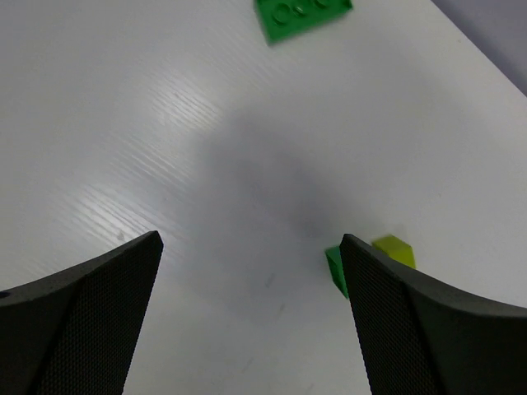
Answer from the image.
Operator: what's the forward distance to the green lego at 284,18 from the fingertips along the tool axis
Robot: About 0.161 meters.
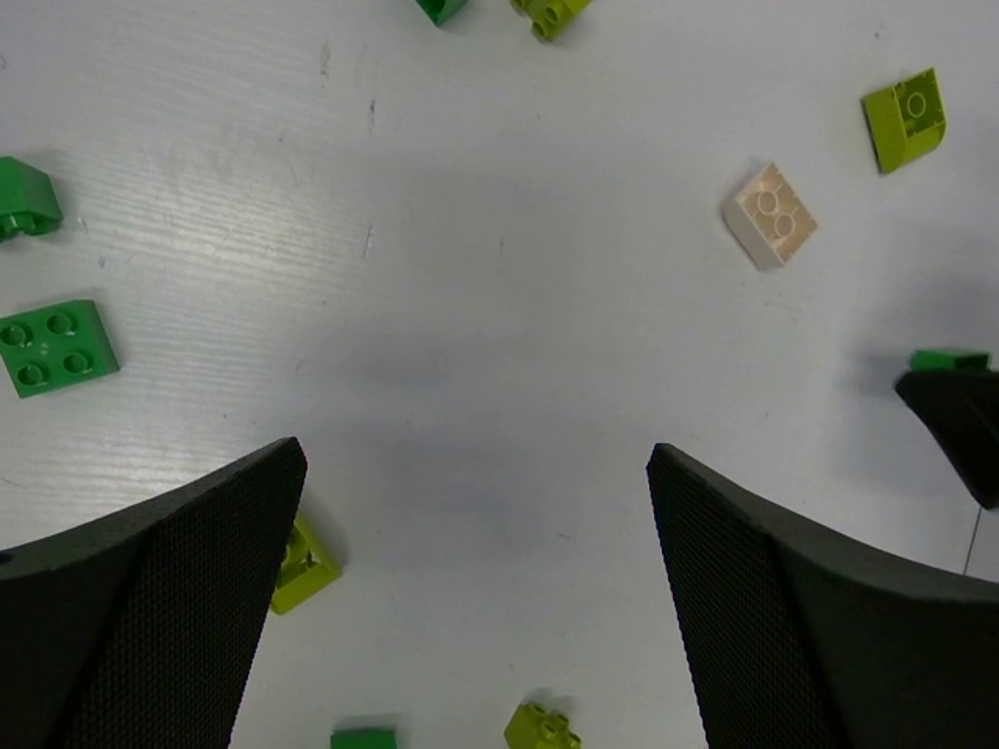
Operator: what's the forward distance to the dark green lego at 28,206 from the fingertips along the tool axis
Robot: About 0.106 meters.
